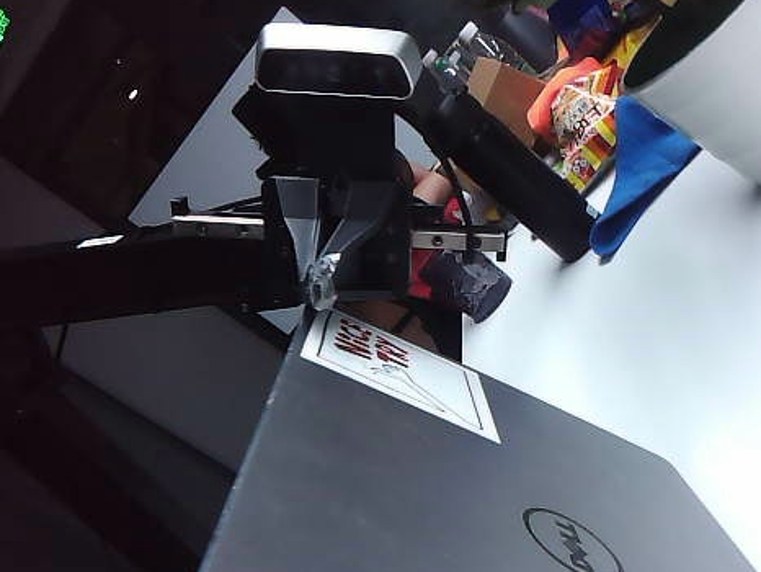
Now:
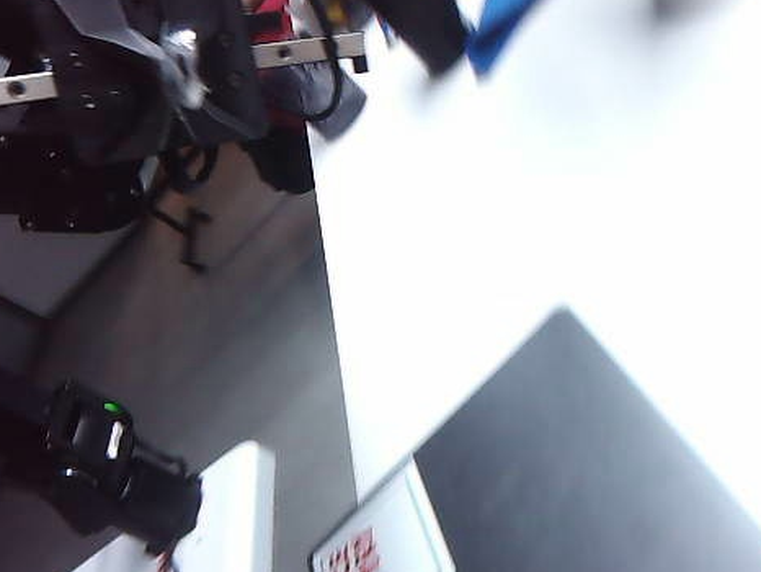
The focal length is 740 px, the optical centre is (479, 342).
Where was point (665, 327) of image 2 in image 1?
[747, 496]
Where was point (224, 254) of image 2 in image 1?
hidden
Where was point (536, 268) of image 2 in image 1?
[636, 438]
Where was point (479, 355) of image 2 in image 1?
hidden
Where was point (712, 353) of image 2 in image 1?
out of view
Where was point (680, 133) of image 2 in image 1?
out of view
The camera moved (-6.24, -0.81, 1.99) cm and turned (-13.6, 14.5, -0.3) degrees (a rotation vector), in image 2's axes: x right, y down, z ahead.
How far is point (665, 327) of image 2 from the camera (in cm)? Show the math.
Match in image 1: (747, 496)
Lens distortion: small
With the camera's turn undone = (747, 496) rotated by (13.6, -14.5, 0.3) degrees = (545, 315)
Shift in x = 545 − 665 = -120 px
Pixels from centre = 545 − 479 = 66 px
Depth = (focal length × move right − pixels from centre × move ahead) / shift = (740 × (-6.24) − 66 × 1.99) / (-120) = (-4617.6 − 131.34) / (-120) = -4748.94 / (-120) = 39.6 cm
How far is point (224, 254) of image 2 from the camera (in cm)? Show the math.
Match in image 1: hidden, so can't triangulate
Depth by eye ≈ 314.4 cm
